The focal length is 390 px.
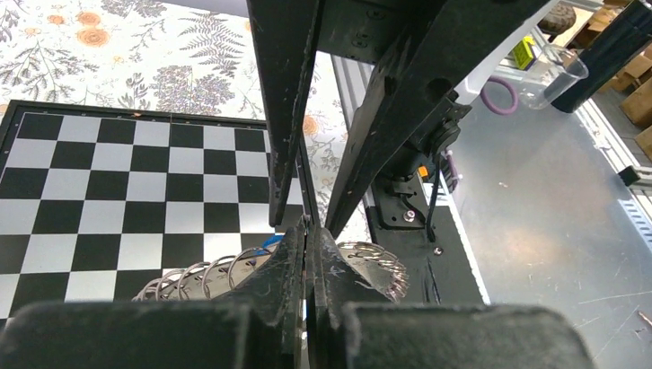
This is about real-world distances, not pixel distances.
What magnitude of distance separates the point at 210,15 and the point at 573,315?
0.663 metres

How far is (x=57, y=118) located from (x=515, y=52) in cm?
83.9

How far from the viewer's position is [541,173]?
2.046 ft

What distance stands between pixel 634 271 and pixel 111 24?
0.820 m

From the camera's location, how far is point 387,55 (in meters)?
0.135

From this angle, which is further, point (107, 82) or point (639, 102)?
point (639, 102)

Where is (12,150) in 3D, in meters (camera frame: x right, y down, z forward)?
(-0.302, -0.033, 0.360)

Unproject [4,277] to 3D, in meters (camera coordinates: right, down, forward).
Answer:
(-0.256, 0.074, 0.297)

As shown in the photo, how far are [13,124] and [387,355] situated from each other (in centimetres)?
47.5

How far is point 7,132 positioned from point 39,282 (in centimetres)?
16.6

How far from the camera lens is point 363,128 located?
13.7 cm

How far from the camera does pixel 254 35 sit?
10.5 centimetres

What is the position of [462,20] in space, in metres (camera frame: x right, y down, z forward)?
(0.033, -0.040, 0.094)

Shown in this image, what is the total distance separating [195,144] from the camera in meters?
0.428

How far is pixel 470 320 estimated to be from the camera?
0.106 ft

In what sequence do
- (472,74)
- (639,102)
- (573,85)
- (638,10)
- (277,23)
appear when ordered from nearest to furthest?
1. (277,23)
2. (472,74)
3. (638,10)
4. (573,85)
5. (639,102)

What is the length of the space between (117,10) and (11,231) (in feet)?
1.228

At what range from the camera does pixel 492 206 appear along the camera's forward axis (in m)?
0.546

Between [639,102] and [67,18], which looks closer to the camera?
[67,18]

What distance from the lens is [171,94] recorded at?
0.488m

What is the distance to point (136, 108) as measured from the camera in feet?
1.505

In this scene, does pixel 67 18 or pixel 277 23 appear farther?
pixel 67 18

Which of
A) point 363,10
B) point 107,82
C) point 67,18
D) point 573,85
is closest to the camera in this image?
point 363,10
